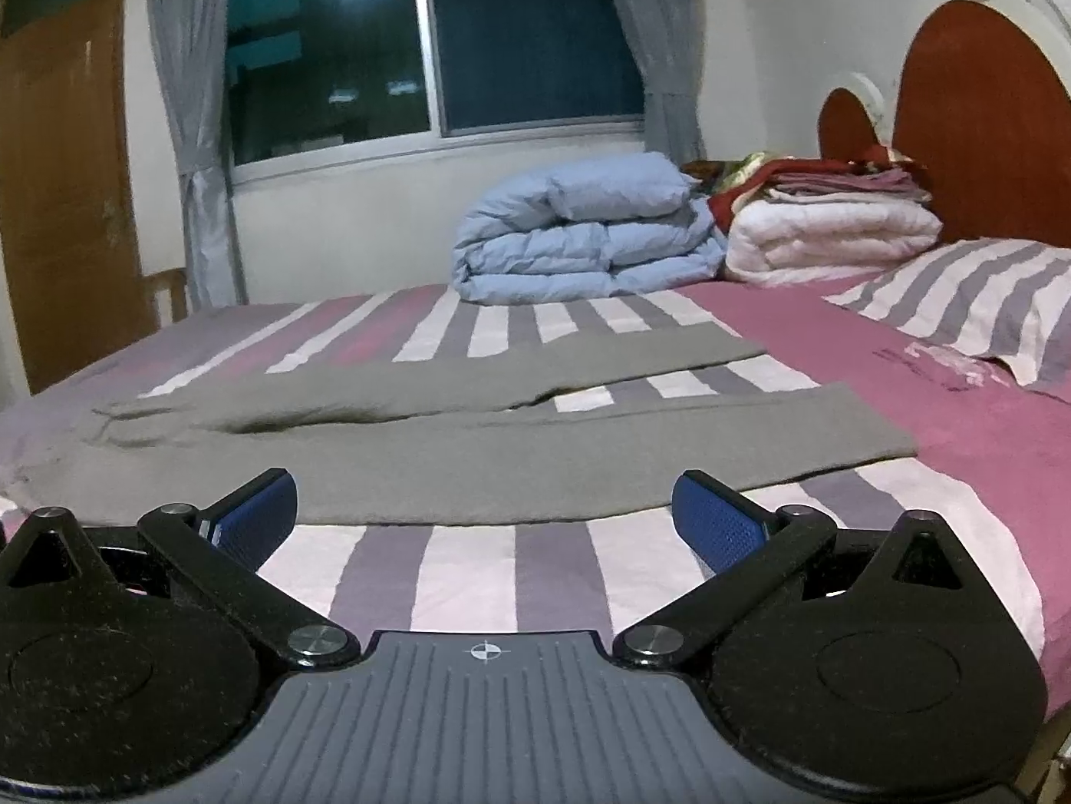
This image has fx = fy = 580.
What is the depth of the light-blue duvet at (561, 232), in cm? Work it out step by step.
Real size ~ 51.5 cm
Edge pixels: (455, 246), (711, 214)
Size in pixels = sqrt((711 - 455)**2 + (246 - 214)**2) = 258 px
Depth = focal length * real size / size in pixels = 580 * 51.5 / 258 = 115.8 cm
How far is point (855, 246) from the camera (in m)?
0.974
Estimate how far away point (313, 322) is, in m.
1.189
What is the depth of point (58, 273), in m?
1.907
